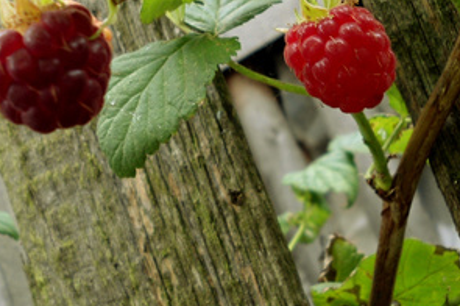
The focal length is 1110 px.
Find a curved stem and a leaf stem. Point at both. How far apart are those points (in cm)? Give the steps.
Curved stem: at (267, 80), depth ≈ 20.1 cm
Leaf stem: at (375, 152), depth ≈ 19.9 cm
Offset across the image ≈ 2.3 cm
Depth offset = 20.1 - 19.9 = 0.2 cm
Total distance = √(offset across the image² + depth offset²) = √(2.3² + 0.2²) = 2.3 cm
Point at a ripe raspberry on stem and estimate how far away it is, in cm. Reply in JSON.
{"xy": [44, 61], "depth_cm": 14.8}
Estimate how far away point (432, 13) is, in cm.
20.2
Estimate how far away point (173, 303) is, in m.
0.220
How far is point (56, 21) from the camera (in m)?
0.150
